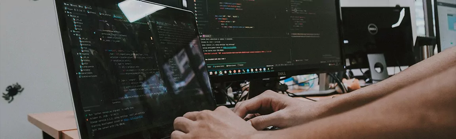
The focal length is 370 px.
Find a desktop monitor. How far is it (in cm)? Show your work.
Pixel: (377, 35)
Edge pixels: (343, 32), (413, 39)
Apparent size = √((413 - 343)² + (39 - 32)²) = 70 px
True size ≈ 46.0 cm
Depth = focal length × true size / apparent size = 370 × 46.0 / 70 = 243.1 cm
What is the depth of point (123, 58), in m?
1.076
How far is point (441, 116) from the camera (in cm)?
84.7
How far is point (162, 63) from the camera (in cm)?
118.5
